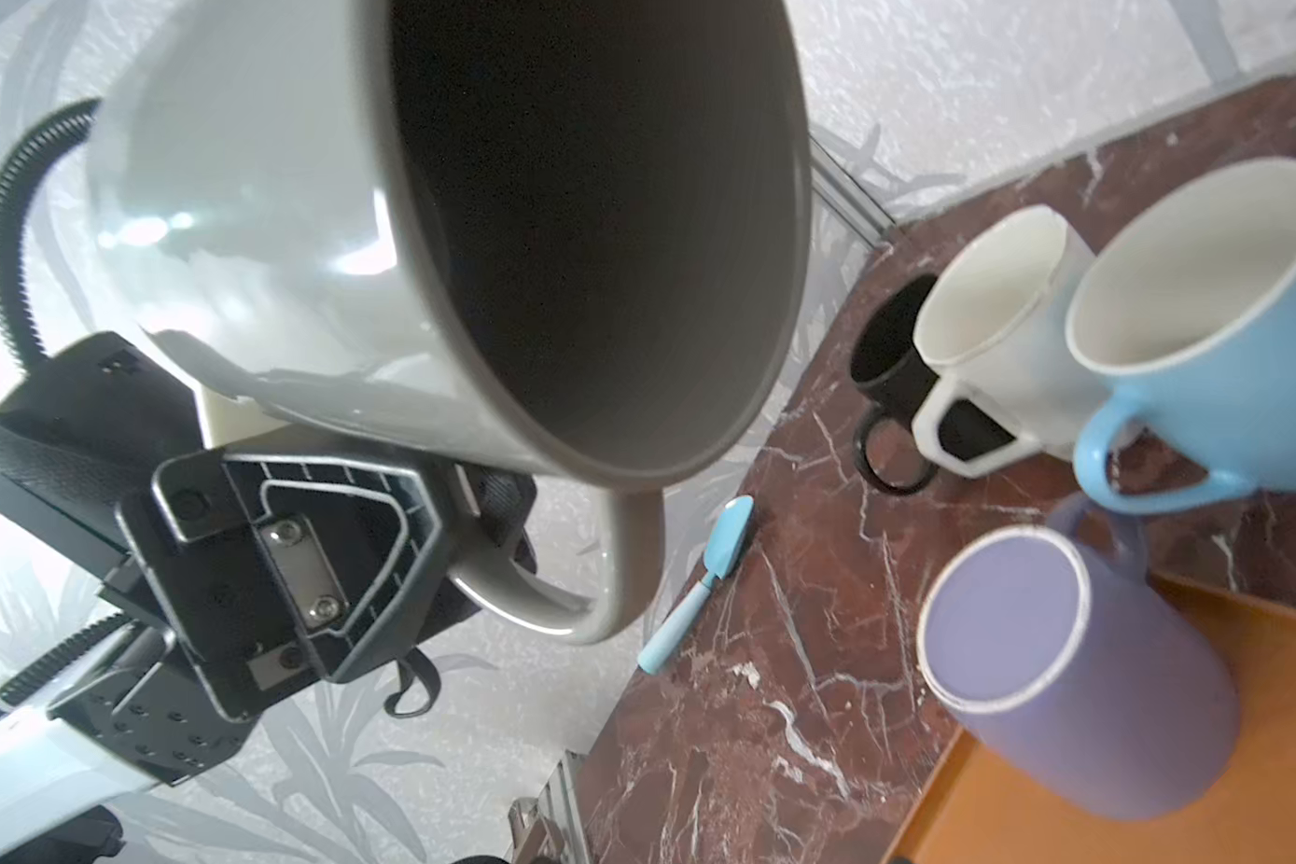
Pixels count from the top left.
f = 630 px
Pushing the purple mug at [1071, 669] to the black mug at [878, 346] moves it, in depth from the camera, farther
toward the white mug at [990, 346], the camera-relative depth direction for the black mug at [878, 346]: closer
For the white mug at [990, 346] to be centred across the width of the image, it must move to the left.
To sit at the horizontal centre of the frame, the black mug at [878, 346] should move left.
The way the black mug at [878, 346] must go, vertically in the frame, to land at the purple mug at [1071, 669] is down.
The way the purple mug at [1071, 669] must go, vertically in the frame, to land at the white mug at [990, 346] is up.
